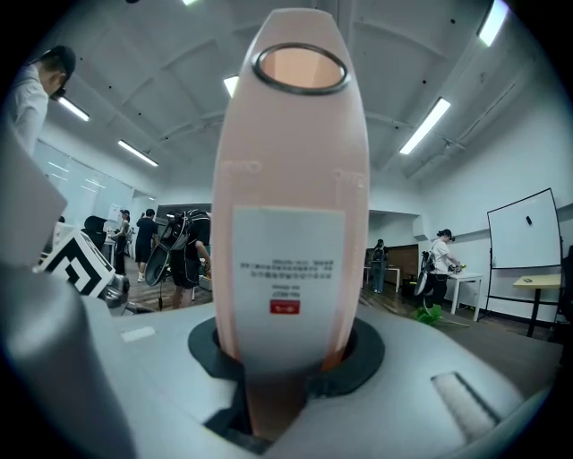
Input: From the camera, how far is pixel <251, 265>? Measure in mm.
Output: 33 millimeters
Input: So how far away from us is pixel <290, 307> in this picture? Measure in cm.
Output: 3.3 centimeters
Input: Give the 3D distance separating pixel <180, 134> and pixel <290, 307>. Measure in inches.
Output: 171.9 inches
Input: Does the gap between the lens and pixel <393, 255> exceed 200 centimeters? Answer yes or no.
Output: yes
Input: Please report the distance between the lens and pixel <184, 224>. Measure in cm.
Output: 120.3 centimeters
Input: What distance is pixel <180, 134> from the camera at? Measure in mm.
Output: 2452 millimeters
